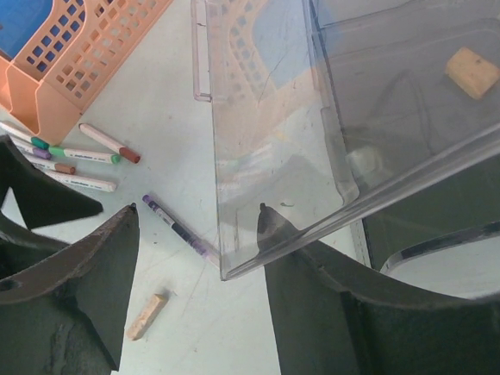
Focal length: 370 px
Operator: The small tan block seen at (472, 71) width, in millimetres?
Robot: roughly 41 mm
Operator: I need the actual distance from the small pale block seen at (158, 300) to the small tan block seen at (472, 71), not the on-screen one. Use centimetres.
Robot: roughly 37 cm
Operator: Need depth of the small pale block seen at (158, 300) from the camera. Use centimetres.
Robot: roughly 41 cm
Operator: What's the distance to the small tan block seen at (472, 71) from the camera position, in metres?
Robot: roughly 0.31 m
